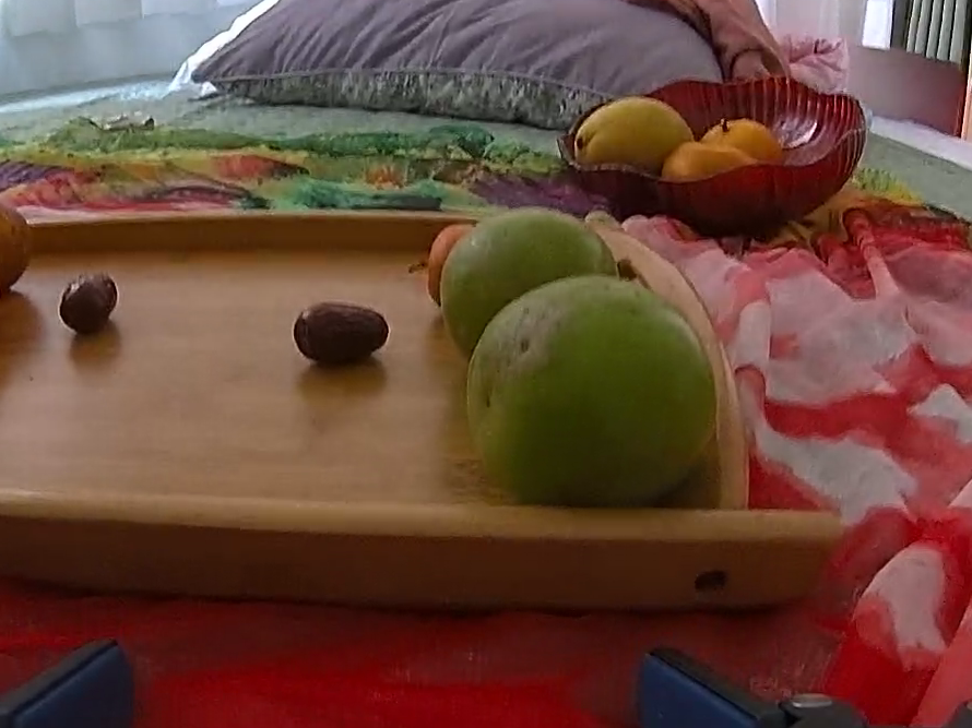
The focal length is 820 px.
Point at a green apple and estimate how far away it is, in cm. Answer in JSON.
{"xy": [589, 394], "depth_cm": 16.6}
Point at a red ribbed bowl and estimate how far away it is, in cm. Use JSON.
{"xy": [753, 207], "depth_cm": 43.8}
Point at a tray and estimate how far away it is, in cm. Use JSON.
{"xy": [169, 453], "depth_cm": 22.4}
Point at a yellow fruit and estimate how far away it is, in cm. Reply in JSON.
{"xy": [637, 133], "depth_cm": 48.8}
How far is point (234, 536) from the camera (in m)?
0.166
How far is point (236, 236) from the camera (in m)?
0.382
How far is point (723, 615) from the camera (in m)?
0.173
